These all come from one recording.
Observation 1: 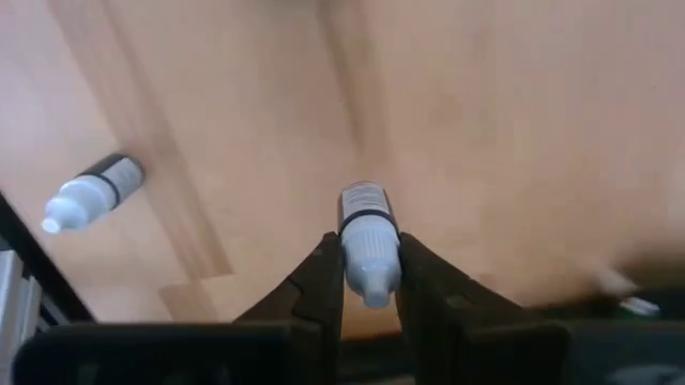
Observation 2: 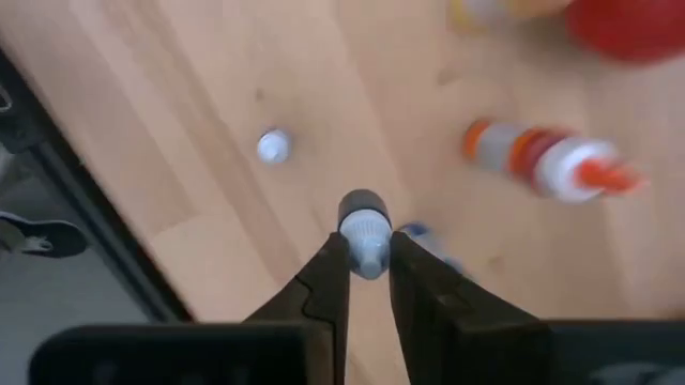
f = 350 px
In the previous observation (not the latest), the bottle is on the left.
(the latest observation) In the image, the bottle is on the right.
